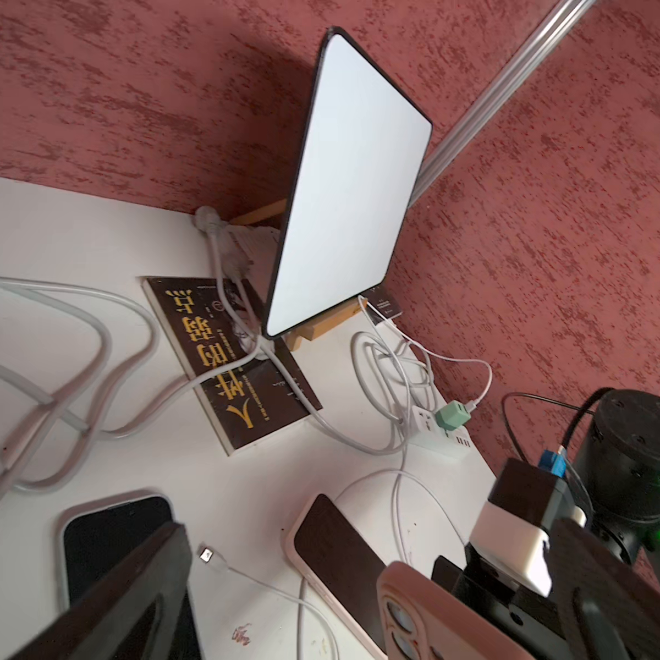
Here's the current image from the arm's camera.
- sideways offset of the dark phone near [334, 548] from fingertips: Left: 0.035 meters
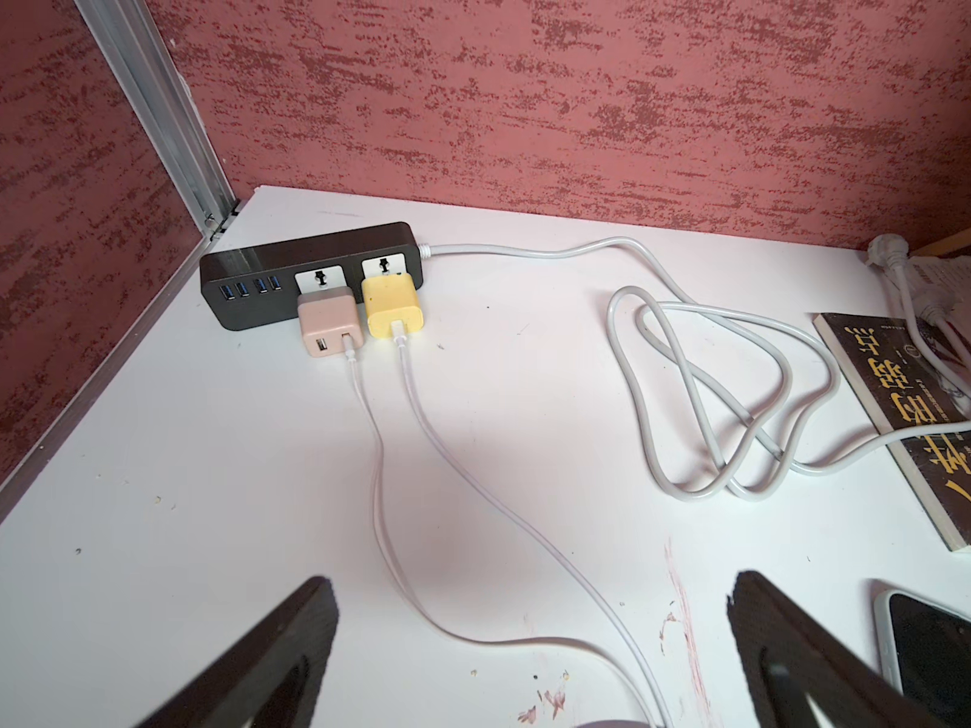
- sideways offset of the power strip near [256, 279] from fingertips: Left: 0.205 meters
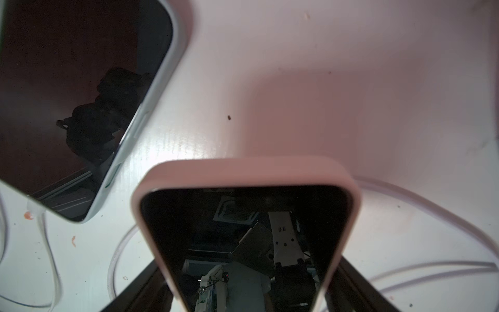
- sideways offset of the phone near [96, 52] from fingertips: Left: 0.074 meters
